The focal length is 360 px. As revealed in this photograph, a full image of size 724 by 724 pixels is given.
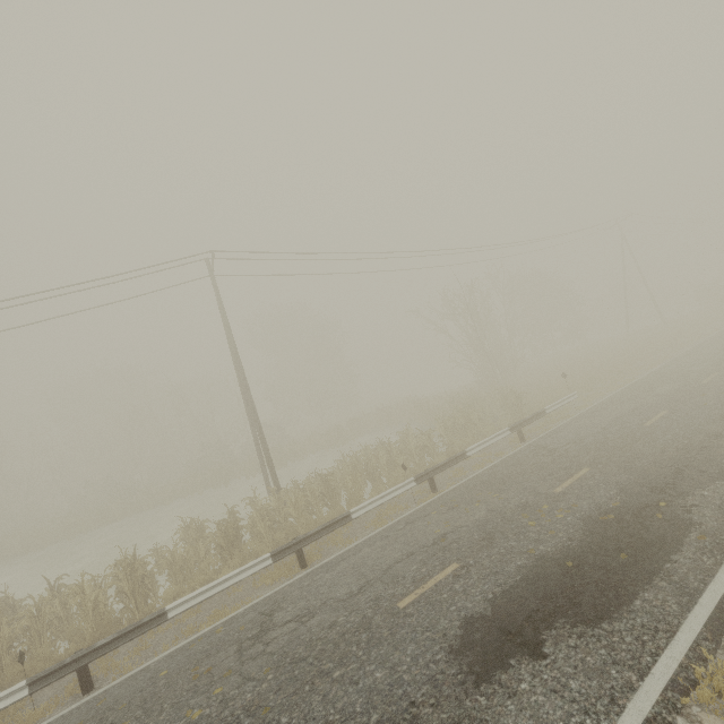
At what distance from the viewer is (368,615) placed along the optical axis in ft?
22.2

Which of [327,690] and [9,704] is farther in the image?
[9,704]

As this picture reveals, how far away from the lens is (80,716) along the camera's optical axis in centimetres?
671

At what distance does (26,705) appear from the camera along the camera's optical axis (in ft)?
26.2

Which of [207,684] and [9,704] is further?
[9,704]

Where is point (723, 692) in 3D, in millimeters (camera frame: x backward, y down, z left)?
(-3926, 3588, -3920)

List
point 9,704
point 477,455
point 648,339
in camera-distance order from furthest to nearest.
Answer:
point 648,339 → point 477,455 → point 9,704

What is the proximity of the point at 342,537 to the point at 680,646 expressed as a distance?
8350 mm

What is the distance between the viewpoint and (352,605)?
23.8 ft

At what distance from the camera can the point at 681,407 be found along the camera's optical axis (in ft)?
40.3

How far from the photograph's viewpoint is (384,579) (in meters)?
7.82

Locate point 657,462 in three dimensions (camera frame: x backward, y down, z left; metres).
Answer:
(-9.09, 2.51, -7.43)

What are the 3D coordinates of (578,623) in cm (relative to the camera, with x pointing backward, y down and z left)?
(-520, 376, -311)

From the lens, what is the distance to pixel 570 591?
5840 millimetres

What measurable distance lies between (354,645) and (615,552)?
190 inches

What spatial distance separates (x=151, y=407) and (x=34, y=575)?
760 inches

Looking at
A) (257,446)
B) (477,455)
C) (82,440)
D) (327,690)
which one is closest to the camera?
(327,690)

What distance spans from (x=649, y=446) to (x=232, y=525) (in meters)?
13.0

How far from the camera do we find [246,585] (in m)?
10.3

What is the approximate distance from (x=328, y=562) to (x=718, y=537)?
810 centimetres
